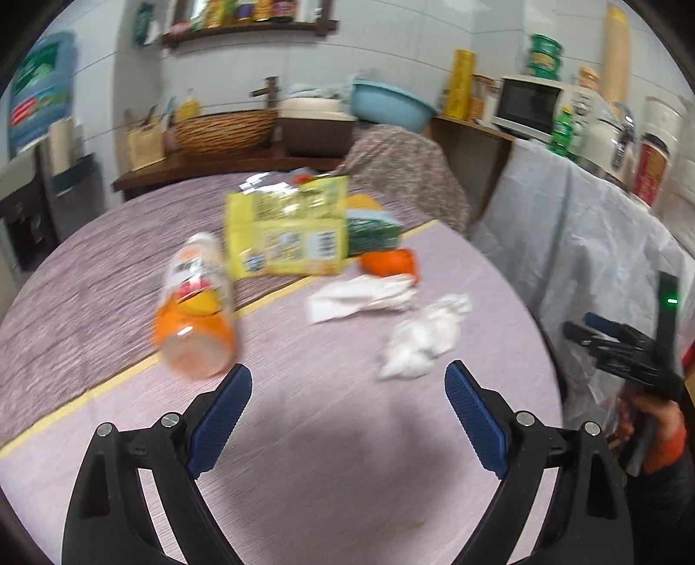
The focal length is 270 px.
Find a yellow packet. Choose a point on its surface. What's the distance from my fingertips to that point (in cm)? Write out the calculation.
Where the fingertips would meet: pixel (347, 361), depth: about 13.1 cm
Yellow packet: pixel (281, 228), depth: about 26.1 cm
Forward = object depth - fingertip depth = 26.1 - 13.1 = 13.0 cm
Right of the fingertips: about -6.8 cm
Down from the fingertips: about -9.9 cm
Total distance = sqrt(forward^2 + right^2 + down^2) = sqrt(13.0^2 + (-6.8)^2 + (-9.9)^2) = 17.7 cm
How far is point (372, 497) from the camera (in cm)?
12.9
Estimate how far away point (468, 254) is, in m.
0.372
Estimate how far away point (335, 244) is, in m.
0.276
